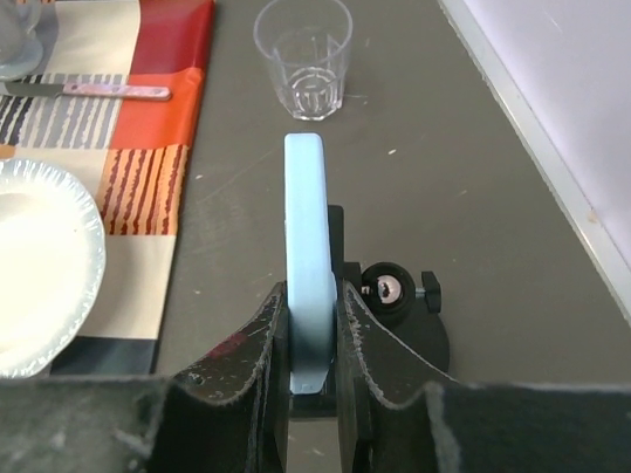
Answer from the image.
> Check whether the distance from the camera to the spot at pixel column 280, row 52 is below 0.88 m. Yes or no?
yes
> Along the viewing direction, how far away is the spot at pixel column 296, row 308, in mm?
The camera is 126 mm from the spot at pixel column 296, row 308.
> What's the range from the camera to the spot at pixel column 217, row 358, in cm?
The depth is 8.9 cm.
